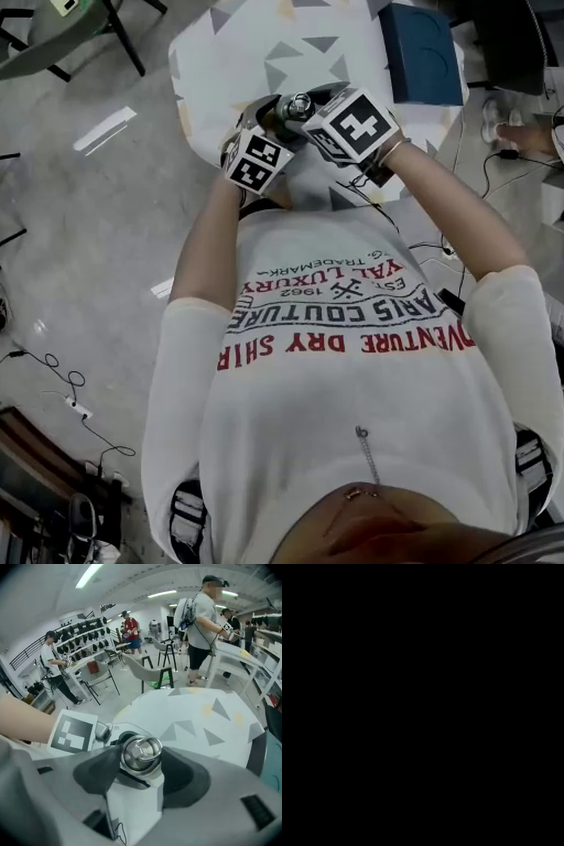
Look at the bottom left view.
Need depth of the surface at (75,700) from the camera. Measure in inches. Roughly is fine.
61 in or so.
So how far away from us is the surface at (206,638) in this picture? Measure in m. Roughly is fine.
It's 0.69 m away.
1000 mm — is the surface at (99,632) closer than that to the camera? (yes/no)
No.
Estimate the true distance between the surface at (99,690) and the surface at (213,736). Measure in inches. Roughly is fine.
Just about 80 in.
